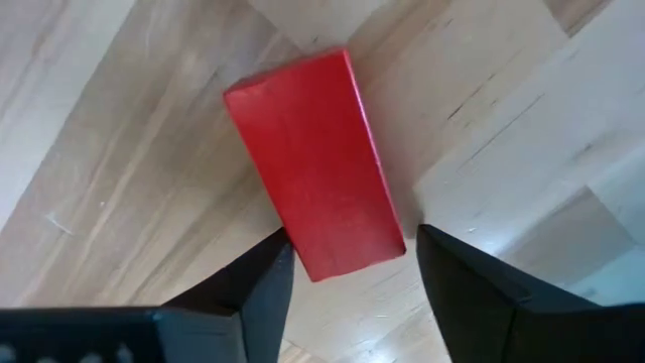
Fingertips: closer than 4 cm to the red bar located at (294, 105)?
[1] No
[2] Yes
[1] No
